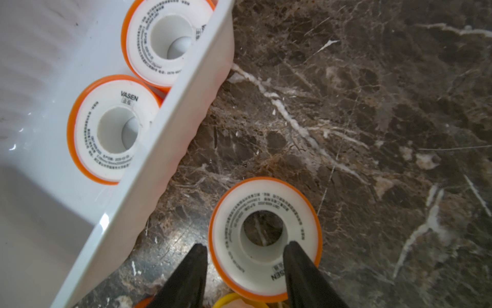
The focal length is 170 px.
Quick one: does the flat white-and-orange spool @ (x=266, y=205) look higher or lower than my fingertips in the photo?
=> higher
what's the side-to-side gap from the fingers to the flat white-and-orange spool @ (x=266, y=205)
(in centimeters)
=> right: 1.3
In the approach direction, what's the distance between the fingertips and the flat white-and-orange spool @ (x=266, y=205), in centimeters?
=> 2.4
